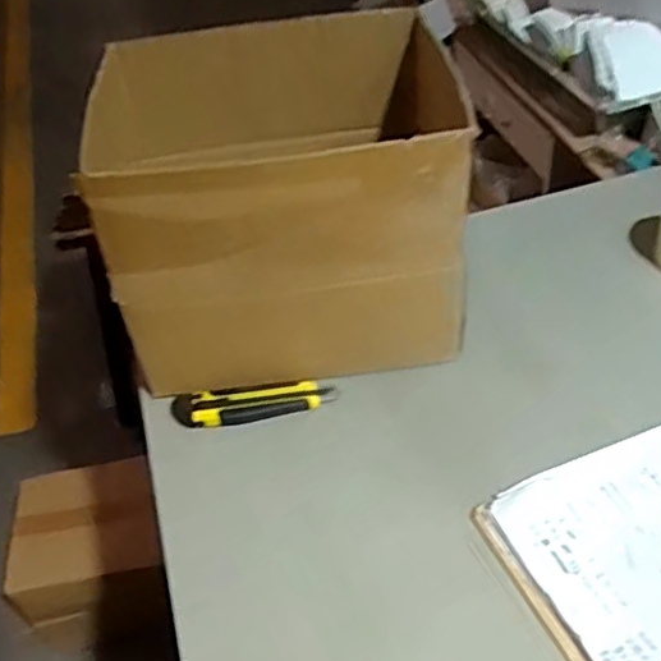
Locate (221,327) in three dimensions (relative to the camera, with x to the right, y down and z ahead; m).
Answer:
(-0.099, -0.001, 0.673)

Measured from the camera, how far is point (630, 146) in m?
0.995

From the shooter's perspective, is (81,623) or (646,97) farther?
(81,623)

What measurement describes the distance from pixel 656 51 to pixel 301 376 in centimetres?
70.1

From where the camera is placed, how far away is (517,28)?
3.806ft

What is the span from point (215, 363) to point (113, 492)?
794 millimetres

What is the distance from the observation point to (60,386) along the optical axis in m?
1.994

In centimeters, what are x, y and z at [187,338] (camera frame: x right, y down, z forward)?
(-13.3, 0.9, 68.4)

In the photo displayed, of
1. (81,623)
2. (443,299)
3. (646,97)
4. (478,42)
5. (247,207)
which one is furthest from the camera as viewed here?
(81,623)

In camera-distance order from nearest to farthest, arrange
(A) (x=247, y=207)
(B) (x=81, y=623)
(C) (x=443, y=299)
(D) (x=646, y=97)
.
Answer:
(A) (x=247, y=207)
(C) (x=443, y=299)
(D) (x=646, y=97)
(B) (x=81, y=623)

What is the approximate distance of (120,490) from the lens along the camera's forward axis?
1373 mm

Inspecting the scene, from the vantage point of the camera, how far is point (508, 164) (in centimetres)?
135.6

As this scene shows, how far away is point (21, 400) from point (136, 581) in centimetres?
86.1

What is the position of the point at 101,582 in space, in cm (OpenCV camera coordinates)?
(-42.2, 46.5, 132.3)

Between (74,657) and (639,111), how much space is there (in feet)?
4.561

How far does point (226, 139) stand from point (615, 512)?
542 mm

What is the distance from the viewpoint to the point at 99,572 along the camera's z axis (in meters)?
1.262

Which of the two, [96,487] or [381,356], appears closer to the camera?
[381,356]

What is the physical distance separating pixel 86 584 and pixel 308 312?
88.9 centimetres

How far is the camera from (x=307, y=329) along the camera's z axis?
0.668 meters

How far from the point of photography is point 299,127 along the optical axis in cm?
81.1

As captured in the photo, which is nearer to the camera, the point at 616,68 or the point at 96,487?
the point at 616,68

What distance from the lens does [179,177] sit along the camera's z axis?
22.18 inches
